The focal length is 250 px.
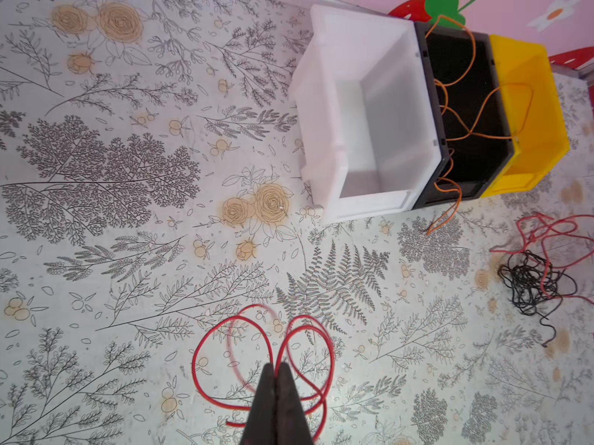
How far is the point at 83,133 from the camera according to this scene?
0.212 meters

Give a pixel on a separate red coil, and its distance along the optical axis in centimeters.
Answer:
(195,362), 22.2 centimeters

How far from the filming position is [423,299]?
0.340m

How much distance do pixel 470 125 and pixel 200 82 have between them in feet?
1.082

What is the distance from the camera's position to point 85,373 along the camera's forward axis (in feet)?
0.615

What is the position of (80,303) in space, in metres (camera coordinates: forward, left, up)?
(0.193, 0.183, -0.064)

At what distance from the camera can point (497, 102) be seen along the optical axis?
31.7 centimetres

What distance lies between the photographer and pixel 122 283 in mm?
207

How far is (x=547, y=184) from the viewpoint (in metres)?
0.487

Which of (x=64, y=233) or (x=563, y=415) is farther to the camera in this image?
(x=563, y=415)

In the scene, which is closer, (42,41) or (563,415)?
(42,41)

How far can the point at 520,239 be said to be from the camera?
0.436 m

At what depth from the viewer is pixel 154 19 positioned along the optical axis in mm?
251

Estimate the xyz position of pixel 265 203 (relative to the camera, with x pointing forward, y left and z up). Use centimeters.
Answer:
(27.0, 3.6, 1.9)

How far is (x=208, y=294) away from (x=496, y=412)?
430mm

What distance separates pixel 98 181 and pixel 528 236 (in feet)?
1.997

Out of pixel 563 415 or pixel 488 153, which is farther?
pixel 563 415

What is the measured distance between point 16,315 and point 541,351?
2.181 ft
